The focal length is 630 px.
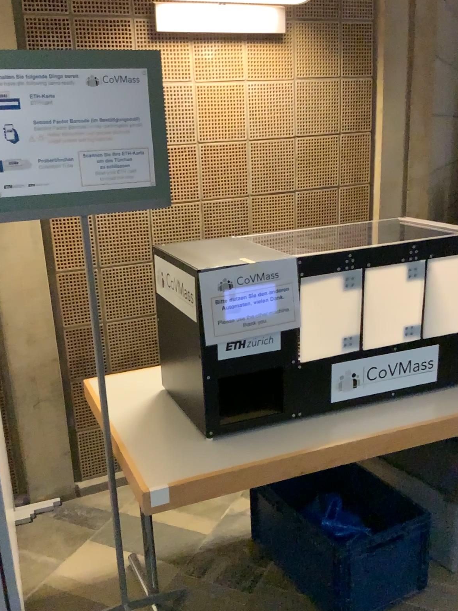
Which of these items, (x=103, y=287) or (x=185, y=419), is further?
(x=103, y=287)

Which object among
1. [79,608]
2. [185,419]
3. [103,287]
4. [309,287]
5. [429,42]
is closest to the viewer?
[309,287]

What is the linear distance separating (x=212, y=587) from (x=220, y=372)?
96 cm

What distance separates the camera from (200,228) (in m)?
2.94

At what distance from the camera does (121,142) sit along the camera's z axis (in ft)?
5.43

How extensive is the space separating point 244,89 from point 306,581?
207cm

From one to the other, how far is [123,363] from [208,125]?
1151 millimetres

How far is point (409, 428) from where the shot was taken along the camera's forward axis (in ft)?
6.31

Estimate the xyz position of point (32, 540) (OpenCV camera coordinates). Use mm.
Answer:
(-829, 991, 2600)

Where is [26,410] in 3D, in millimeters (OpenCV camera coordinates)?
(-898, 467, 2750)

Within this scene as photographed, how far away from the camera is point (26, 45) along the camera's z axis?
2.43 metres

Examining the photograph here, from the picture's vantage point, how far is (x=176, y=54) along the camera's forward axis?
2708 mm

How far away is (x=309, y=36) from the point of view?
9.69 feet

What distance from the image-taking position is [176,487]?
1.63 metres

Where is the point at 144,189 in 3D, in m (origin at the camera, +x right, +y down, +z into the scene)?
(-0.23, -0.31, 1.70)

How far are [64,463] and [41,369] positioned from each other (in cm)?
48

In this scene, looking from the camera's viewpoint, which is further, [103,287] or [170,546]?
[103,287]

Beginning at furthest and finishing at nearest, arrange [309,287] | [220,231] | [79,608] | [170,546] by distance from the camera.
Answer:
[220,231], [170,546], [79,608], [309,287]

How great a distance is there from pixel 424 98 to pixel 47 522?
2.75 metres

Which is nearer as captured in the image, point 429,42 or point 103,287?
point 103,287

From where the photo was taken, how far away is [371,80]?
314 centimetres

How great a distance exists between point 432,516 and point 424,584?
239mm

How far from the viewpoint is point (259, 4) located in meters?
2.56
